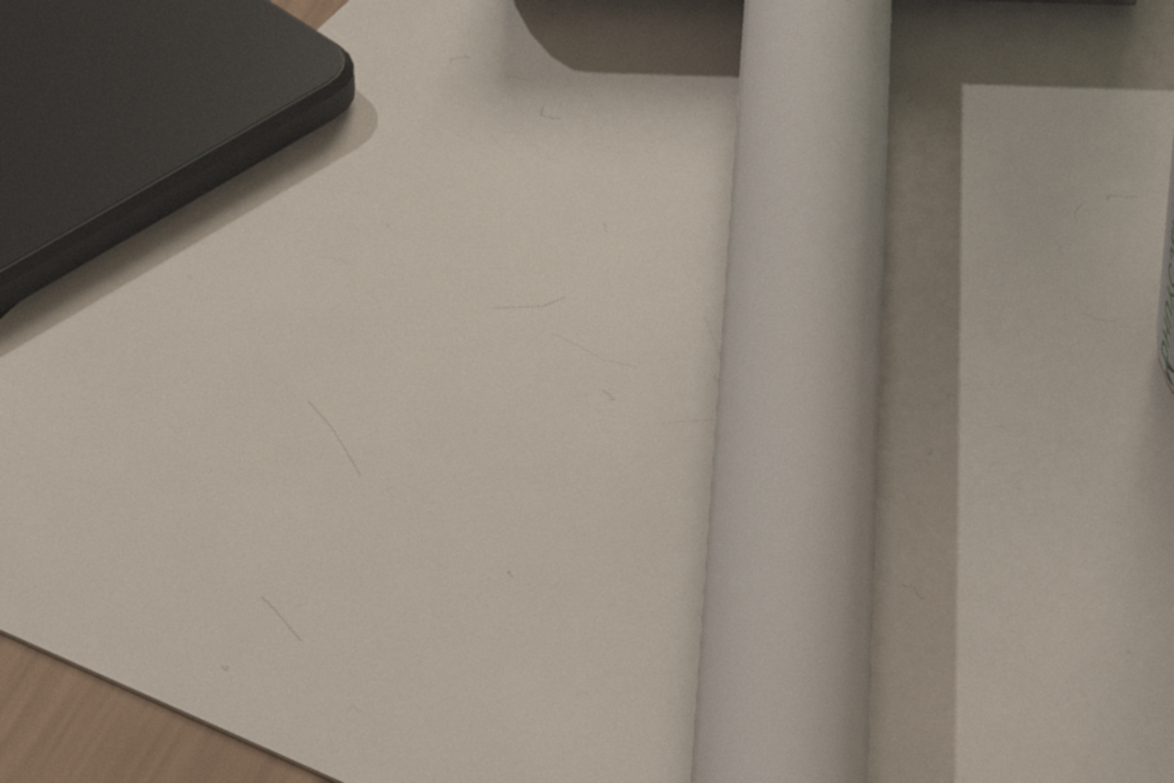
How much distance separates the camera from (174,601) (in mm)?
713

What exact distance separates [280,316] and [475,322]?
0.032m

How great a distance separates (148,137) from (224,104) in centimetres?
1.5

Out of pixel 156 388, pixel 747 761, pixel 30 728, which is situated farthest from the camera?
pixel 156 388

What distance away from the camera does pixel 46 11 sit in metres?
0.813

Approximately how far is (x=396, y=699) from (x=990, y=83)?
6.99 inches

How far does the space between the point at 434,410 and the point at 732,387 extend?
5.4 cm

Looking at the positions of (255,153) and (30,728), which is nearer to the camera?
(30,728)

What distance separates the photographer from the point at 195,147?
0.784 meters

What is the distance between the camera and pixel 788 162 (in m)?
0.751

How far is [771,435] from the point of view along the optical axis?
702mm

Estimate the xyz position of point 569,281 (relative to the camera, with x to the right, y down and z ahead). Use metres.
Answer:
(-0.003, -0.018, 0.769)

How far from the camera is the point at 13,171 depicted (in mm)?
779

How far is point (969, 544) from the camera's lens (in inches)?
28.37

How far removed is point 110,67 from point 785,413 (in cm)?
15.8

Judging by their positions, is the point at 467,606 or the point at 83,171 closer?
the point at 467,606

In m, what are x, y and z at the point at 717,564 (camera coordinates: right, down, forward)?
(0.019, 0.025, 0.689)

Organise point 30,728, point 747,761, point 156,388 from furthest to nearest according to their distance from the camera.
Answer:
point 156,388
point 30,728
point 747,761

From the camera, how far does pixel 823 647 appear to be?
0.669 meters

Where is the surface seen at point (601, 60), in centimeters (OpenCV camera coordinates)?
(0.2, -5.7, 81.4)

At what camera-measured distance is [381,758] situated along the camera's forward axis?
68.7cm

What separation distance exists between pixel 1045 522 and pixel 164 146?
0.165 meters
